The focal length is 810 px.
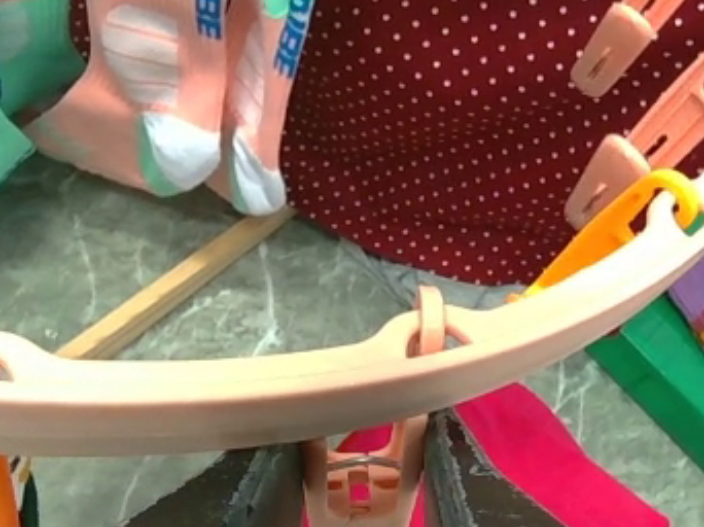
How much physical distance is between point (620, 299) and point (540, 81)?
330 millimetres

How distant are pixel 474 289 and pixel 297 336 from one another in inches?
5.28

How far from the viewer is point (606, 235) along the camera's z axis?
16.1 cm

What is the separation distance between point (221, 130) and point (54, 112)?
4.16 inches

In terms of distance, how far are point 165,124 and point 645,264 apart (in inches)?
14.60

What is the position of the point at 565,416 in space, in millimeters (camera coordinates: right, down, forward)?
(169, 121, 622)

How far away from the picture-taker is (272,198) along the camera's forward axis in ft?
1.629

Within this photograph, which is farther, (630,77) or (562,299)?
(630,77)

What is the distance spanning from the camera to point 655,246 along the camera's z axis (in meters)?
0.144

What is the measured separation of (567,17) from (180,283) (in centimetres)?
29.5

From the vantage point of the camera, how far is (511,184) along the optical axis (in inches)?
19.98

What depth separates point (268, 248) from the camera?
2.035ft

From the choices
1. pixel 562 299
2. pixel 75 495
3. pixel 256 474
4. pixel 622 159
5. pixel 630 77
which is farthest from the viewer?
pixel 75 495

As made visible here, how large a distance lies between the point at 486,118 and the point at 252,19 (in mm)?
146

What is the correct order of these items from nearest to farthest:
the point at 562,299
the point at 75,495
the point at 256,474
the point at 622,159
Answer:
the point at 256,474 < the point at 562,299 < the point at 622,159 < the point at 75,495

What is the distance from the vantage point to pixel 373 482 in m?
0.141

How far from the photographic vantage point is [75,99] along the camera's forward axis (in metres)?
0.481

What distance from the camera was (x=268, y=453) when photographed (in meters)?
0.113

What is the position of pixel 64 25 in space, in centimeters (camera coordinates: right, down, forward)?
(-16.2, -13.4, 47.6)

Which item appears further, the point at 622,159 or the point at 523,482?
the point at 523,482

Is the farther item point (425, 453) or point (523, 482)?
point (523, 482)

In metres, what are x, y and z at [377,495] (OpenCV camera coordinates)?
(0.005, 0.042, 0.144)

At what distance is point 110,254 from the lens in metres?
0.580
